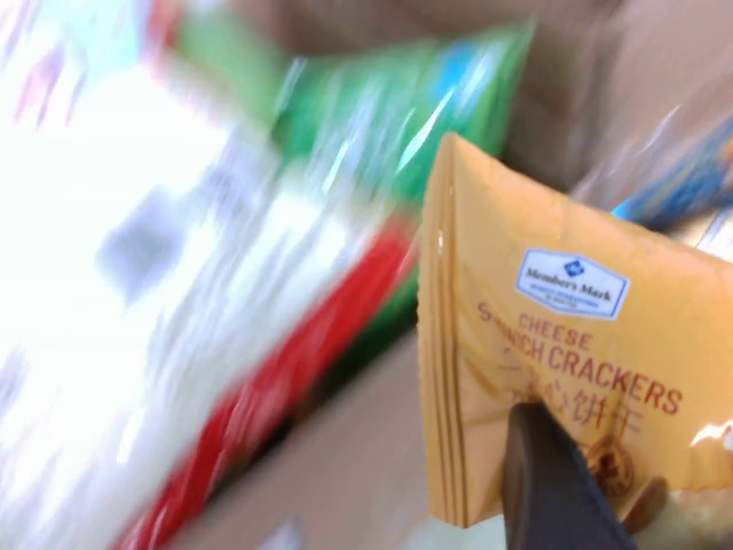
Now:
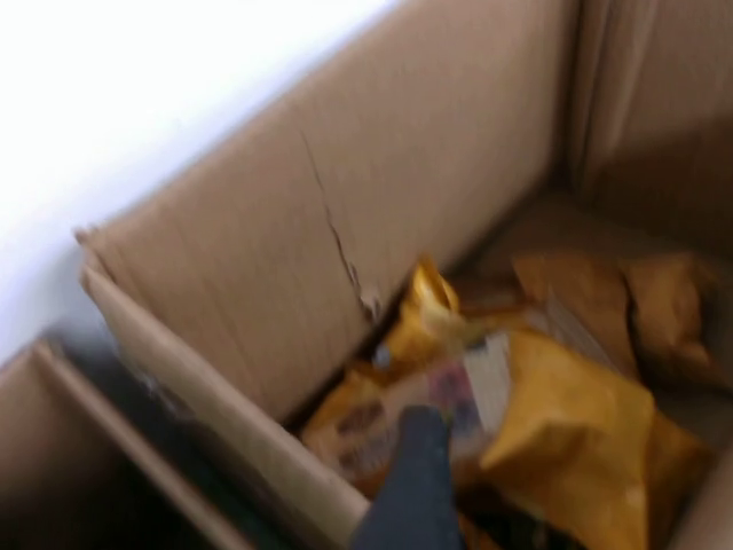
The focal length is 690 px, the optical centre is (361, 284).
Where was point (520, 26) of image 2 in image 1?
out of view
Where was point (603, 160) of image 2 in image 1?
out of view
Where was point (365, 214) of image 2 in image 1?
out of view
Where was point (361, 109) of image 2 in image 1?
out of view
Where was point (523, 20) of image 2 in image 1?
out of view
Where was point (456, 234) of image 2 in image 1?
out of view
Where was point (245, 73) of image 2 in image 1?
out of view
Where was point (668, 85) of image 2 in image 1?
out of view
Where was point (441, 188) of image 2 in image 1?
out of view
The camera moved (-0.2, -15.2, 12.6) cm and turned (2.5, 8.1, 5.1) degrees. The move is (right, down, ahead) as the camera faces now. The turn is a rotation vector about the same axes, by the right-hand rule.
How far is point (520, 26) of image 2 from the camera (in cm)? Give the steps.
In image 1: out of view, so can't triangulate
Depth by eye ≈ 29.0 cm
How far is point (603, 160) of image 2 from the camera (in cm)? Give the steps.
In image 1: out of view, so can't triangulate
Depth by eye ≈ 36.7 cm
